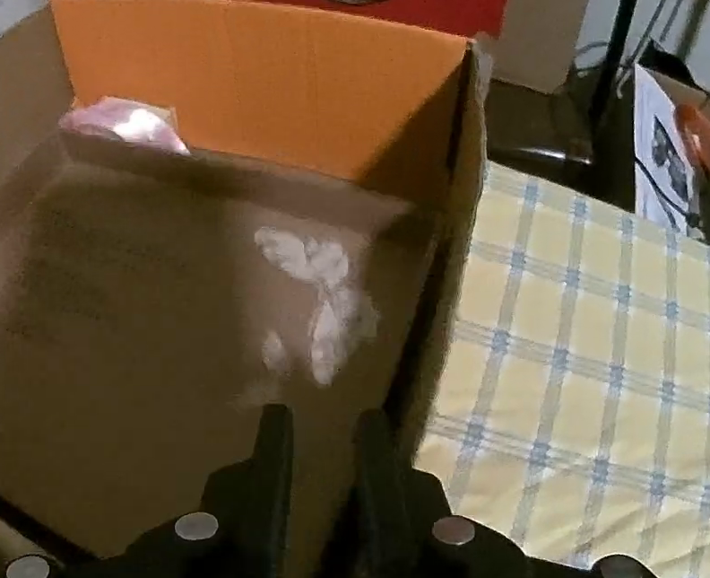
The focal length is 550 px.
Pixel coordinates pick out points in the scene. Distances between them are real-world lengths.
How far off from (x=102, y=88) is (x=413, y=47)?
185 millimetres

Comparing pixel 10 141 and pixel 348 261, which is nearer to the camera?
pixel 348 261

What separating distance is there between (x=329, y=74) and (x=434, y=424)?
0.159 meters

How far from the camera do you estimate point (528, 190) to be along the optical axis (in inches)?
11.45

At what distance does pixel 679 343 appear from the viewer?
24.3 cm

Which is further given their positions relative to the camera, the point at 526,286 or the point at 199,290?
the point at 526,286

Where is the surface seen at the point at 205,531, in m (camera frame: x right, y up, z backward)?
(-0.022, -0.037, -0.075)

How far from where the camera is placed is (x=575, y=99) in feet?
2.076

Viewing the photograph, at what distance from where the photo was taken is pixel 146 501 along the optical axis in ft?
0.505

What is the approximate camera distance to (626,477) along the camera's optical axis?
0.674 feet

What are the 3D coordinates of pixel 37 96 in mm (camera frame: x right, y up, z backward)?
(-181, 110, -265)

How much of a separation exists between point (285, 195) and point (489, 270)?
0.106 m

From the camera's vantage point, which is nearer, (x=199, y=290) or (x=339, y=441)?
(x=339, y=441)

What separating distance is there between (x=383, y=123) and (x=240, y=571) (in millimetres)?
214

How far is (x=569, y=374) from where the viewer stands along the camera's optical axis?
0.761 feet

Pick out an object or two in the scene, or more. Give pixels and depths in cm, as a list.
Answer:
- carton (246, 69): 24.8 cm
- yellow checked cloth (648, 355): 23.9 cm

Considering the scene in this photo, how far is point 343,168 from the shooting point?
0.277 m

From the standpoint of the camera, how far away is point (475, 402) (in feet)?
0.733
